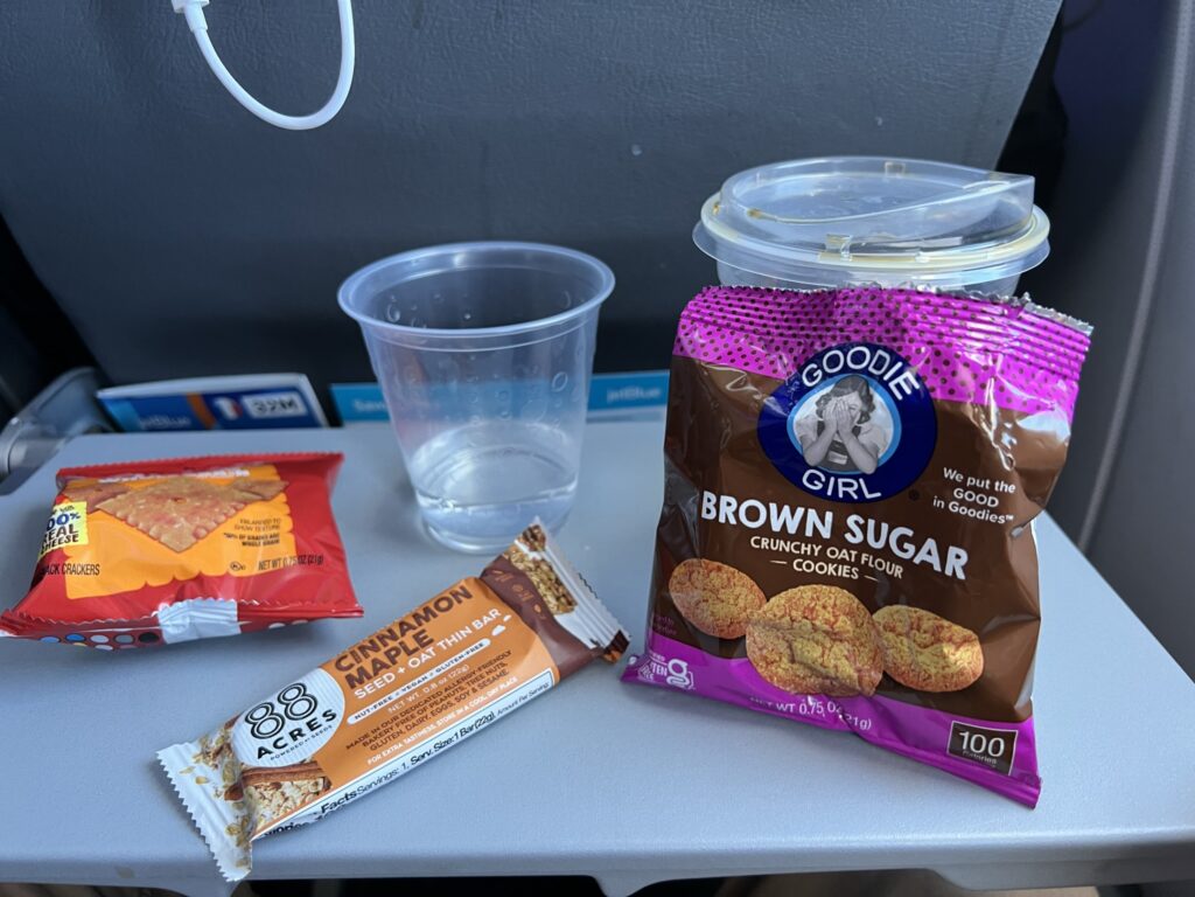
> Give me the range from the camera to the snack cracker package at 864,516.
Roughly 0.281 m
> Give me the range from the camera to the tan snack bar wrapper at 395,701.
Roughly 0.302 m
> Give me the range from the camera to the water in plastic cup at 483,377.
Roughly 0.368 m
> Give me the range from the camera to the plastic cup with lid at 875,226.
Roughly 0.313 m
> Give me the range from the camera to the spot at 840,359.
Roughly 0.275 m
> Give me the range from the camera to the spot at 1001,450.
Roughly 0.263 m
